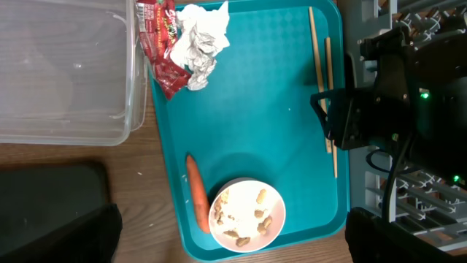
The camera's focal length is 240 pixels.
- Which way, right or left, should you tell someone standing in front of the camera and facing it to turn so the red wrapper is straight ahead?
- right
- If I tell the robot to shift its gripper leftward in the camera frame, will that help it reach the red wrapper?
- yes
